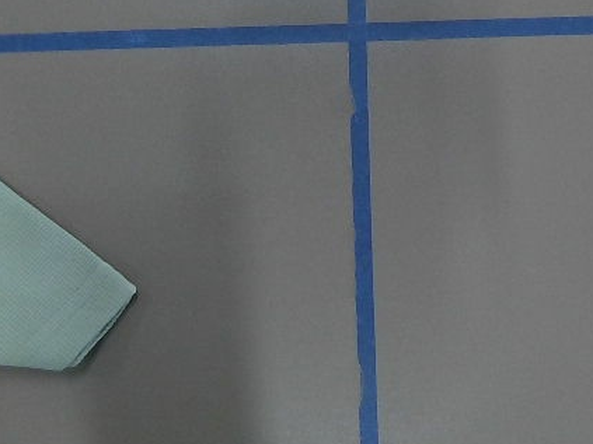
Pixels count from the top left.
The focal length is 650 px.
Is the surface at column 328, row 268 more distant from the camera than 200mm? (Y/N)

Y.

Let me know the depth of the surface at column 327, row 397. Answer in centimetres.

35.4

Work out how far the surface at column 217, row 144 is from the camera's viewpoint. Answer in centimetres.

35.9

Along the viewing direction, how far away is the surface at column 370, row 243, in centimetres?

35.4

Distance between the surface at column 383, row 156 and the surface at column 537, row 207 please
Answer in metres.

0.089

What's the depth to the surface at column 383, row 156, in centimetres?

35.4

